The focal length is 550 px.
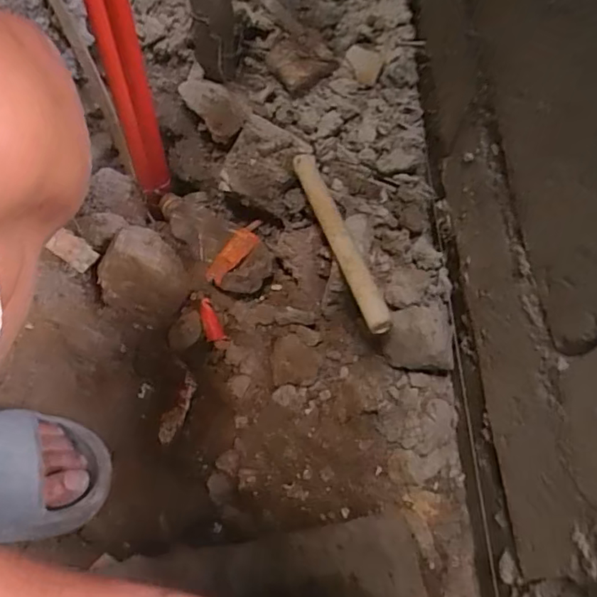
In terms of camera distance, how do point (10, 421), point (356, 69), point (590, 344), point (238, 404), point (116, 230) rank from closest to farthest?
point (590, 344) → point (10, 421) → point (238, 404) → point (116, 230) → point (356, 69)

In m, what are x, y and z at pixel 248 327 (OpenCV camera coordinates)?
(-0.060, 0.035, 0.658)

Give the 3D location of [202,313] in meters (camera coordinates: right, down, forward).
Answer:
(-0.111, 0.018, 0.636)

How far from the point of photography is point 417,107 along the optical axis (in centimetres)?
74.5

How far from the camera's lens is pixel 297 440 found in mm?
591

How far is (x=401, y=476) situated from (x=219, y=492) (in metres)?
0.187

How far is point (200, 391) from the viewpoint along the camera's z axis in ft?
2.008

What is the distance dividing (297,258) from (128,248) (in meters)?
0.195

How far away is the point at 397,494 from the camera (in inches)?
21.99

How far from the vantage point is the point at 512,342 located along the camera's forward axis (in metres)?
0.452

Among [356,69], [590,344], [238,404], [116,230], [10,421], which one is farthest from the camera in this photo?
[356,69]

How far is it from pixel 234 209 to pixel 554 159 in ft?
1.333

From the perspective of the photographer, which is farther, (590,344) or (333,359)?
(333,359)

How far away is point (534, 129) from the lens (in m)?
0.419

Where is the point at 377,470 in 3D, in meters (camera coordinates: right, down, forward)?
(0.081, 0.178, 0.570)

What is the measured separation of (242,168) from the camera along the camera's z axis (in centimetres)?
65.9

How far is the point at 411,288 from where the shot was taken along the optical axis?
1.947 feet

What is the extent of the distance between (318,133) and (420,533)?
1.592 feet

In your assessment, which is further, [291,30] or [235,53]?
[291,30]

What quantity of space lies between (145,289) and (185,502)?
0.233 meters

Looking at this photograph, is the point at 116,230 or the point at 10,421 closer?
the point at 10,421

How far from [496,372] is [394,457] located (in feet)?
0.498

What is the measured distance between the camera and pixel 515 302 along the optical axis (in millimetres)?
447
